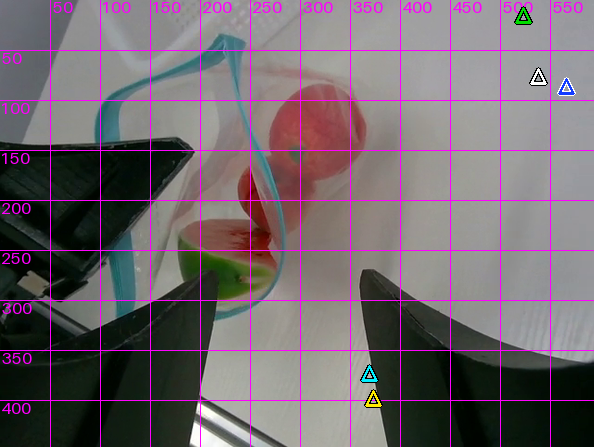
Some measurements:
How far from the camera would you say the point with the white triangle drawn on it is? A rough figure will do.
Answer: Approximately 30 cm.
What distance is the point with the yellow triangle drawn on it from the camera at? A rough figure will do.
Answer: I'd say 30 cm.
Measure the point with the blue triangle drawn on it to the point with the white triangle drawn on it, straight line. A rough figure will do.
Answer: About 2 cm.
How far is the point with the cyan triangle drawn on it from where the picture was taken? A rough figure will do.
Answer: 31 cm from the camera.
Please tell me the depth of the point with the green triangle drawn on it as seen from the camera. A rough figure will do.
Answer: Approximately 32 cm.
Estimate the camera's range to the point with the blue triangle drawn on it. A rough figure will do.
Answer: I'd estimate 29 cm.
